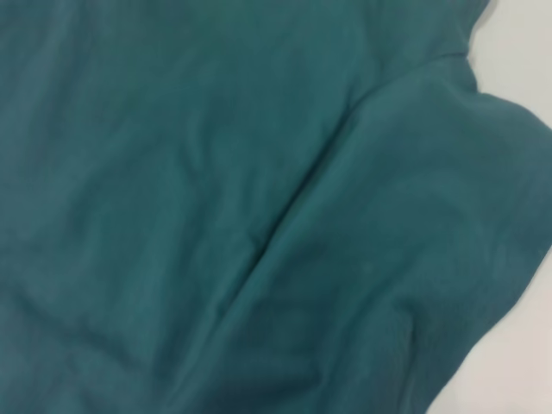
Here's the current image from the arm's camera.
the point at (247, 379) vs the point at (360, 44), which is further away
the point at (360, 44)
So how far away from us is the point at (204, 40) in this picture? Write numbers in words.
nine inches
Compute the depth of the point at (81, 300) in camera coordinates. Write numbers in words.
seven inches
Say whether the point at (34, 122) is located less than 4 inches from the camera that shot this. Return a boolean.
false
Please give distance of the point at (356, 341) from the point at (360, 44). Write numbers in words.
five inches
